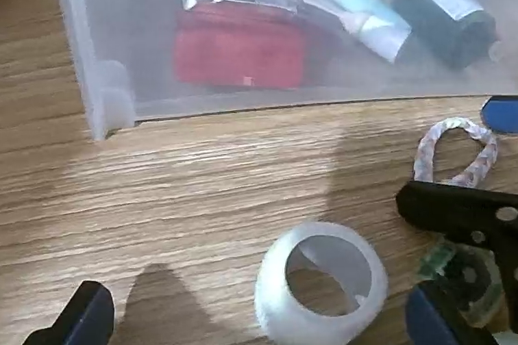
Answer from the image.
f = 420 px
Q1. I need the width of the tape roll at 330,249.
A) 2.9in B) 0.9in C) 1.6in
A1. C)

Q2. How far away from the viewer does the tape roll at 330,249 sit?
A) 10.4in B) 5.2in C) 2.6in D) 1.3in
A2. B)

